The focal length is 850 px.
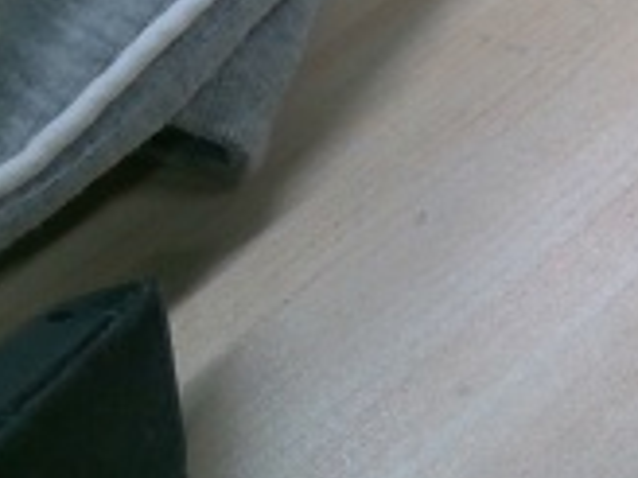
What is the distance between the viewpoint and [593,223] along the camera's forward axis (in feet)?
0.361

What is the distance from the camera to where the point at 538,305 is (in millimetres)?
106

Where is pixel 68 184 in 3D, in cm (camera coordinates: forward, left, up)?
(10.2, 2.7, 0.6)

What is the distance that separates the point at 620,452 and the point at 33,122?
76 millimetres

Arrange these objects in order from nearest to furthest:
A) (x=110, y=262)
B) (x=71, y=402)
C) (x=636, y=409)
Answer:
(x=71, y=402) → (x=636, y=409) → (x=110, y=262)

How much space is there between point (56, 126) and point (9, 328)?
3.2cm

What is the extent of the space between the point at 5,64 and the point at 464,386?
6.2 centimetres

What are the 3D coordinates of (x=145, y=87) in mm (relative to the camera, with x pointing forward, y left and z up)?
(101, 19, 17)

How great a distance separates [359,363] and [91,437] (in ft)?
0.128

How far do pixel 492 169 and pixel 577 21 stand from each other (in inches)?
1.20

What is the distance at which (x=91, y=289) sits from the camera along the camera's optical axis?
0.117 meters

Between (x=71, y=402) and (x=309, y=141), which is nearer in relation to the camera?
(x=71, y=402)

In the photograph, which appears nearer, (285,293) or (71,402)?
(71,402)

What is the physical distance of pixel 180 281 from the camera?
0.116m

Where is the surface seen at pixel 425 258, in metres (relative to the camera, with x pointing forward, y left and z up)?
(0.112, -0.014, -0.003)

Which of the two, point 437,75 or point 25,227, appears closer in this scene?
point 25,227

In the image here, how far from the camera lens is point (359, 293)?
0.364 feet

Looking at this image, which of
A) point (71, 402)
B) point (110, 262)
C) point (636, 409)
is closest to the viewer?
point (71, 402)

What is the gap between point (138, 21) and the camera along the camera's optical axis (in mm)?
101

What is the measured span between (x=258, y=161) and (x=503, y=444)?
0.163 ft

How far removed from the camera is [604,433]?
0.097 m

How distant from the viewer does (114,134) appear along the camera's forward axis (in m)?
0.101

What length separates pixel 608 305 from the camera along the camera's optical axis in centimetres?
10.4
